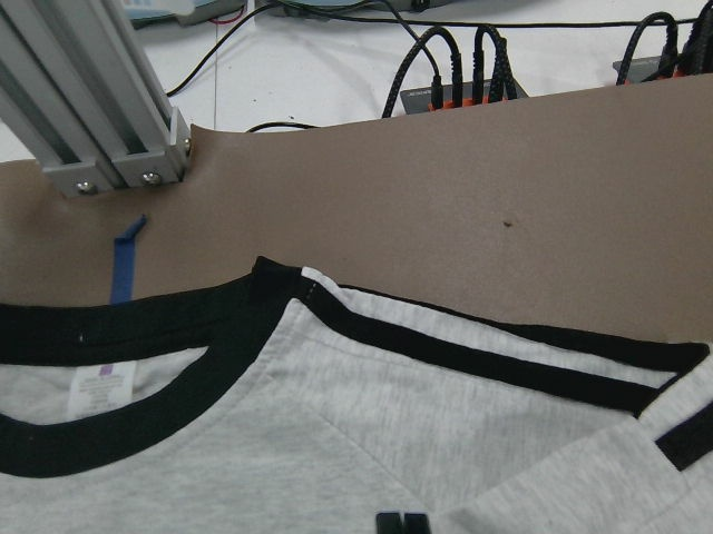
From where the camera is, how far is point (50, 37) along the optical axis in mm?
190

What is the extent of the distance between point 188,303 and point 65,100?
0.100 m

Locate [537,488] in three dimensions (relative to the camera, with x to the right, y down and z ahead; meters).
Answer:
(0.060, 0.075, 0.171)

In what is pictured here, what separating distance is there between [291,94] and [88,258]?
0.825 ft

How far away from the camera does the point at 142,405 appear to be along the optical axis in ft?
0.696

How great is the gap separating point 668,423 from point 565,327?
0.055m

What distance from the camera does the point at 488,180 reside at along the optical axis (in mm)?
261

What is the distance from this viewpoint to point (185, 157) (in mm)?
264

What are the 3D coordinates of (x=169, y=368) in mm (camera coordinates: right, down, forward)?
(-80, 44, 220)

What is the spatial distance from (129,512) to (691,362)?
0.746ft

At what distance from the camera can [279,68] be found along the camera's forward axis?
460 mm

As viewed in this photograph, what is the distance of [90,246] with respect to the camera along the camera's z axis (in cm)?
25.3

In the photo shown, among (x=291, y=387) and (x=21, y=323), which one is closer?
(x=291, y=387)

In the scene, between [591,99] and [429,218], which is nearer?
[429,218]

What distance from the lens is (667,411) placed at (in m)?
0.177

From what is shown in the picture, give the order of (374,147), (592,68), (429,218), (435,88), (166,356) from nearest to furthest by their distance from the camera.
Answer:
(166,356)
(429,218)
(374,147)
(435,88)
(592,68)

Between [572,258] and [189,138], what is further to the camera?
[189,138]

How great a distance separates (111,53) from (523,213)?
0.192 metres

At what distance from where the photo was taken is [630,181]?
0.256m

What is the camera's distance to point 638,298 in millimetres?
225

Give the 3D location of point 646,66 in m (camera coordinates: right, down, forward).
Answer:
(0.232, -0.160, 0.412)

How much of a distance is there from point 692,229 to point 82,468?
0.284 m

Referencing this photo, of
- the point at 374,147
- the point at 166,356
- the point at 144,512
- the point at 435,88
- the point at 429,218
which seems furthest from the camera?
the point at 435,88
